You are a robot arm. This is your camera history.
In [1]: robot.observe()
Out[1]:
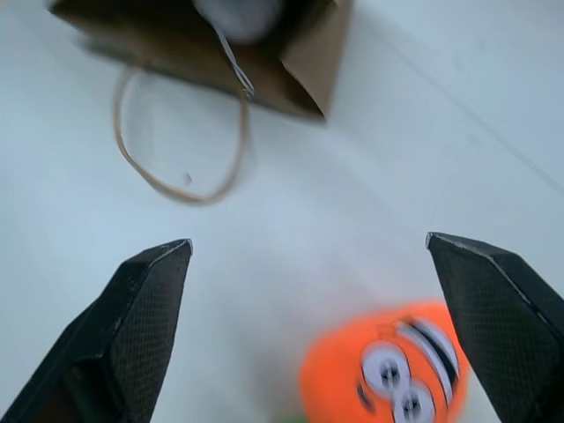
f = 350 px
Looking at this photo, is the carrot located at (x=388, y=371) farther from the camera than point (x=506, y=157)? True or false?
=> False.
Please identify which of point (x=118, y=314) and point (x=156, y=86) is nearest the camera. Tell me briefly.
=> Point (x=118, y=314).
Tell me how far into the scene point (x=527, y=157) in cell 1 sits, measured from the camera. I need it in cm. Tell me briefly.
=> 28.5 centimeters, roughly.
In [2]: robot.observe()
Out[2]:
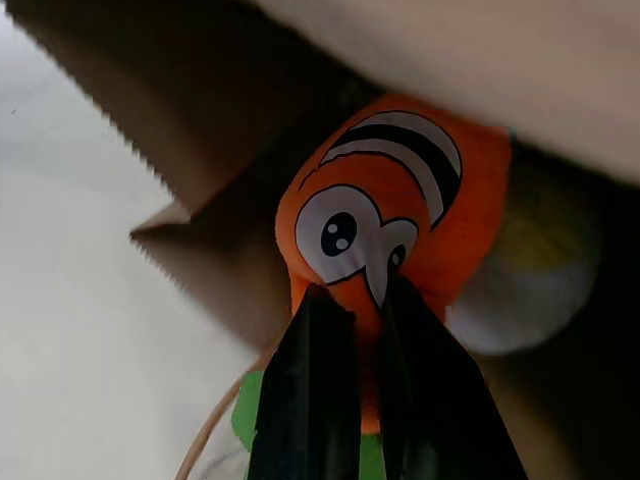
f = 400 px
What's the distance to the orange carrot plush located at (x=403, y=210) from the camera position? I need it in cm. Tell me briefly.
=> Around 8.4 centimeters.
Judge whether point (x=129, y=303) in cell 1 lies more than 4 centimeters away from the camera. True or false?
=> True.
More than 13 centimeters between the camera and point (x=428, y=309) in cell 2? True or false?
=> False.
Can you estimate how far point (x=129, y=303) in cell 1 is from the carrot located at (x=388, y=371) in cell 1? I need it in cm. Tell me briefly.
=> Somewhere around 12.5 centimeters.
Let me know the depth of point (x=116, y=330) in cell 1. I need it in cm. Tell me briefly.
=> The depth is 6.0 centimeters.
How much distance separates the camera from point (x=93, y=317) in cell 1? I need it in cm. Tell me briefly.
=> The depth is 6.3 centimeters.
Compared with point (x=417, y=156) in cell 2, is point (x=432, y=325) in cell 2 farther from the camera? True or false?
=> False.
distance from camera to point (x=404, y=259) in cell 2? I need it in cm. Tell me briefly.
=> The camera is 8.3 centimeters from point (x=404, y=259) in cell 2.
